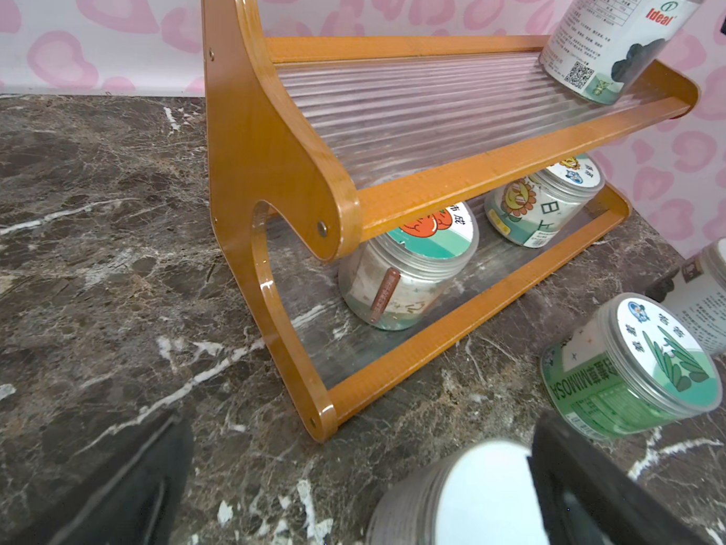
the white-lid jar near (403, 267) distance from fingertips	13.6 cm
lateral correction for the green jar near (631, 377)	18.9 cm to the right
forward TCP travel left to the green jar near (631, 377)	11.2 cm
